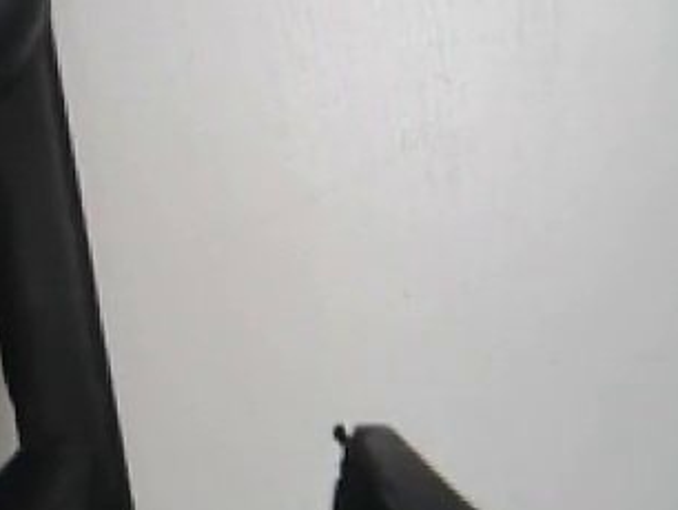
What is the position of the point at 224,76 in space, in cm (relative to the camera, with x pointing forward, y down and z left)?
(19.2, -3.2, 2.0)

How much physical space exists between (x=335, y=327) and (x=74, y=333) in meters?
0.081

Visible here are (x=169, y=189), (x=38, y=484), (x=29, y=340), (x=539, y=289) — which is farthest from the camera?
(x=539, y=289)

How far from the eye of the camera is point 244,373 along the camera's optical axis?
0.196 meters

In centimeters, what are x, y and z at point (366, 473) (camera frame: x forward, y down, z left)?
(10.7, 2.1, -0.3)

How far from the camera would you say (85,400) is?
128 millimetres

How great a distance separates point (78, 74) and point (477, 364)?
0.093 meters

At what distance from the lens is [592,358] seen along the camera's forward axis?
22.3 cm

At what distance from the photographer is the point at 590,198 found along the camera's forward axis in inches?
8.72

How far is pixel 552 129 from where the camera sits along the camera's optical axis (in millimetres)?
218

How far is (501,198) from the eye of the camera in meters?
0.214

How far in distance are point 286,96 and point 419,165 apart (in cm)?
2.9

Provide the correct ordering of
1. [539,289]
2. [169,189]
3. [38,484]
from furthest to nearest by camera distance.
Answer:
[539,289] → [169,189] → [38,484]

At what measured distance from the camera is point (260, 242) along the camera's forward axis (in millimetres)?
196

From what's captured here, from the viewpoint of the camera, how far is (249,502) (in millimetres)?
197

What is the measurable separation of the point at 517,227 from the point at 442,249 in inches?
0.65

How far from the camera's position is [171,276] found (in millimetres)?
189

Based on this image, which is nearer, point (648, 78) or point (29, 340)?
point (29, 340)

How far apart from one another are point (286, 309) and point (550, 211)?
5.7cm

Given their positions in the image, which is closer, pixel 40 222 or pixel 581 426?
pixel 40 222

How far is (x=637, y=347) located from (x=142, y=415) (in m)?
0.101

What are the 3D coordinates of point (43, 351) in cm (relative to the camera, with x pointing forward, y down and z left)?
(12.6, 1.1, 3.5)

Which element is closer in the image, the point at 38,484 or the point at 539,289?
the point at 38,484
